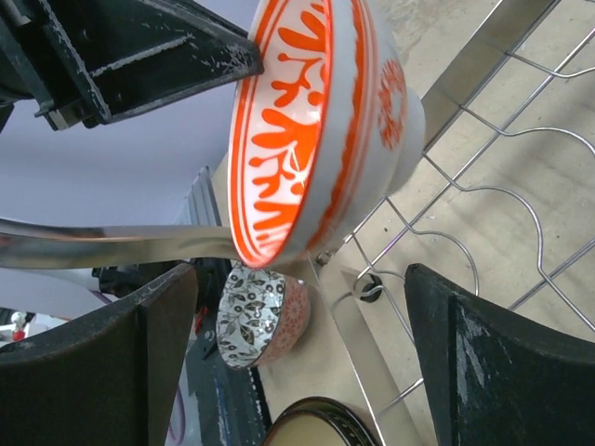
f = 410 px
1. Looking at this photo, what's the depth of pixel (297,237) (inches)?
4.9 inches
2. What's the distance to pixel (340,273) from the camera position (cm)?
37.0 centimetres
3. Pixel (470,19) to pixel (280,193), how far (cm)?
27.5 centimetres
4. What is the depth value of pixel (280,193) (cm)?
18.1 centimetres
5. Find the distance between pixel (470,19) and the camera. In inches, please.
13.4 inches
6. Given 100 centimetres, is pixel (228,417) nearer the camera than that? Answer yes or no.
yes
